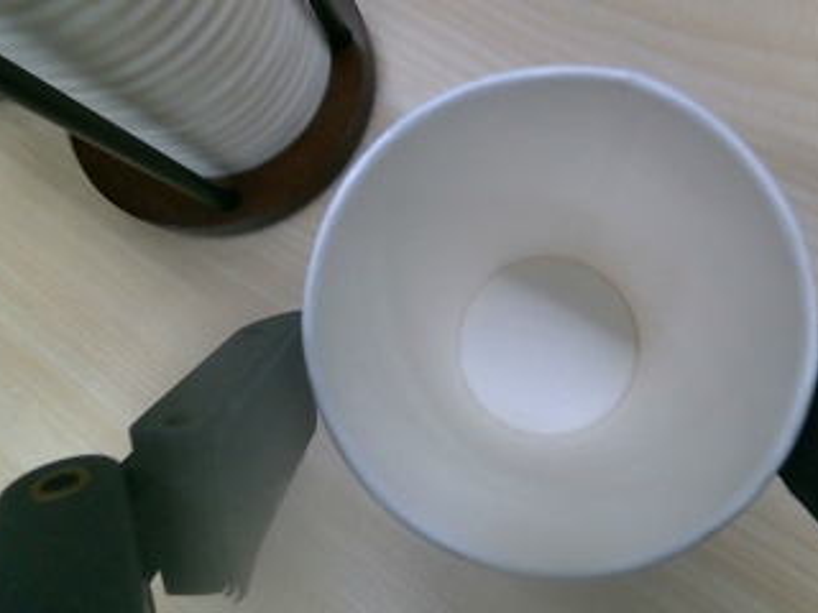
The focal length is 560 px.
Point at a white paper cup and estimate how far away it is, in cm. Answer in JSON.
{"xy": [563, 348], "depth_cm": 16.9}
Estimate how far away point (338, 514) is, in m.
0.170
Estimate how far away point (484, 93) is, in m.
0.080
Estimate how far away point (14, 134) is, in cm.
20.2
